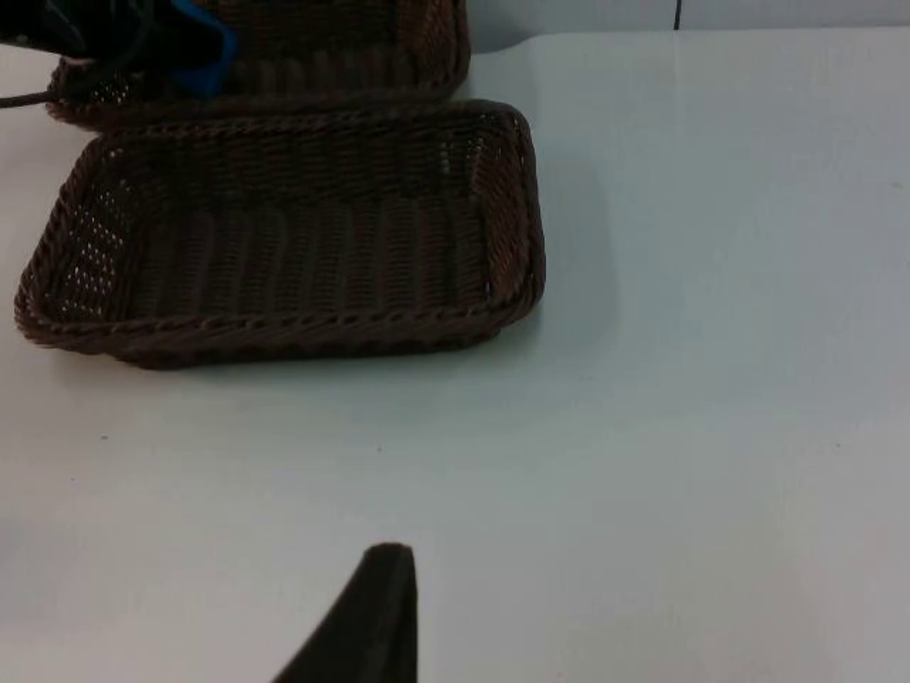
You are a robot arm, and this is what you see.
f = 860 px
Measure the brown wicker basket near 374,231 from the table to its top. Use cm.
6 centimetres
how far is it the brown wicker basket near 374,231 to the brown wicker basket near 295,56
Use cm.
24 centimetres
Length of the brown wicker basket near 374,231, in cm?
29 centimetres
